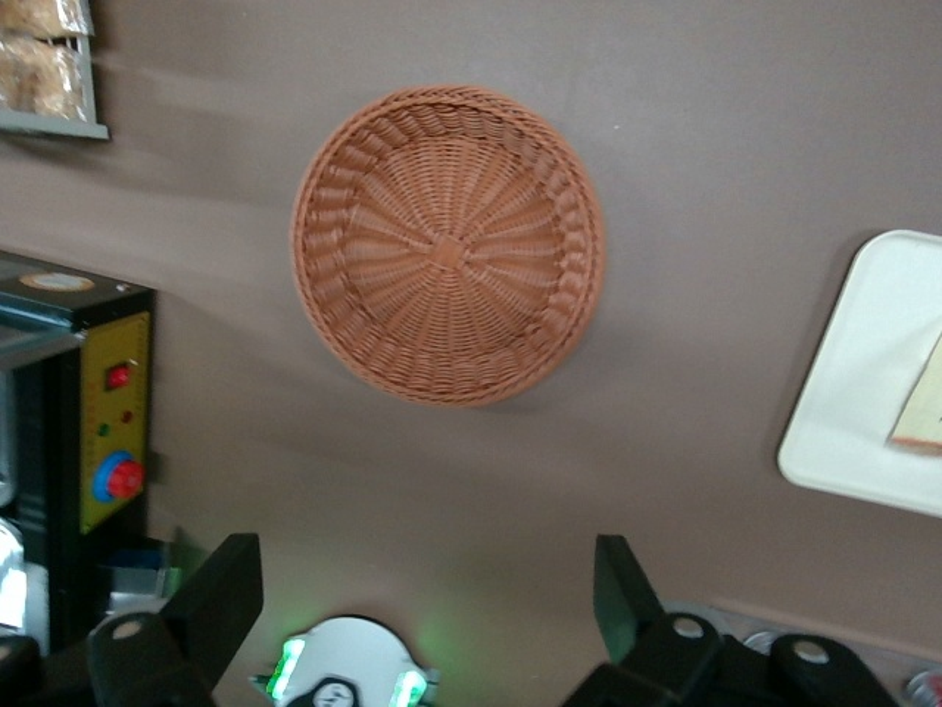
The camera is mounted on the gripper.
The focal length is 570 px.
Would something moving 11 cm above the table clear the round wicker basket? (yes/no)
Yes
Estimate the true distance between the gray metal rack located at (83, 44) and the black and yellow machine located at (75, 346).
~28.4 cm
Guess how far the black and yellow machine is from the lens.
~52.2 cm
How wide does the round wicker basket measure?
~28.7 cm
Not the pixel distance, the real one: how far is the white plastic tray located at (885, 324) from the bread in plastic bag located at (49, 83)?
~82.2 cm
